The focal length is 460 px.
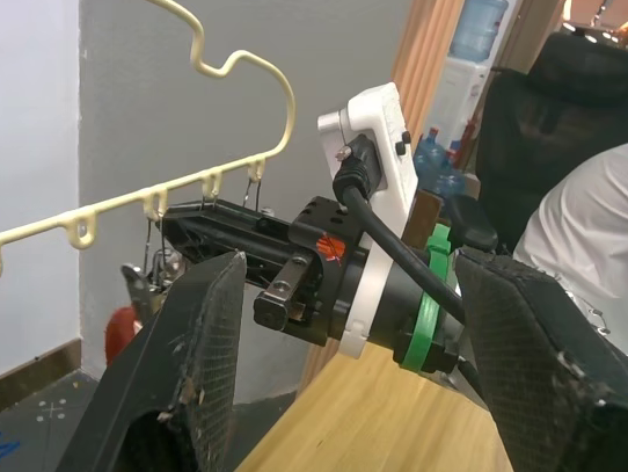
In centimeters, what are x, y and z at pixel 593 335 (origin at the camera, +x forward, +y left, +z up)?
(6.6, -4.1, -1.4)

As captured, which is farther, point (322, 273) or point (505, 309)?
point (322, 273)

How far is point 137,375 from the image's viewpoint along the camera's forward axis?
2.46 inches

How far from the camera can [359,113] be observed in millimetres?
175

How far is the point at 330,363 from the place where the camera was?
47.9cm

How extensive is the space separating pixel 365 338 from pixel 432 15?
353 mm

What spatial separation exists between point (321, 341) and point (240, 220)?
0.220 ft

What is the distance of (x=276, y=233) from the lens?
0.211 metres

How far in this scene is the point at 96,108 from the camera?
35.05 inches

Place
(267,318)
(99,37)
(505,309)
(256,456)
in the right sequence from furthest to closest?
1. (99,37)
2. (256,456)
3. (267,318)
4. (505,309)

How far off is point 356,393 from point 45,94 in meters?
0.803

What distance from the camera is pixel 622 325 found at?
19.9 cm

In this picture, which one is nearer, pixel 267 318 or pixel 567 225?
pixel 267 318

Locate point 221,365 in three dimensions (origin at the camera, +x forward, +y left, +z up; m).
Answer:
(0.076, 0.015, -0.022)

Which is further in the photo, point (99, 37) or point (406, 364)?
point (99, 37)

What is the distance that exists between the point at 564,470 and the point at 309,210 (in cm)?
15.4

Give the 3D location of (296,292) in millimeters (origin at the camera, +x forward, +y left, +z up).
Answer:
(184, 8, -23)

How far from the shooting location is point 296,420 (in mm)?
403

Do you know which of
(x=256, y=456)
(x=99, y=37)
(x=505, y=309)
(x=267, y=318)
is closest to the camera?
(x=505, y=309)

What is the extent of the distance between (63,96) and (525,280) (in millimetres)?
1000

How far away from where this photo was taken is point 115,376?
64 mm

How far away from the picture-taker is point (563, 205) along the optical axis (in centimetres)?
91.8

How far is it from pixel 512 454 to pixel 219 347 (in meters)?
0.053
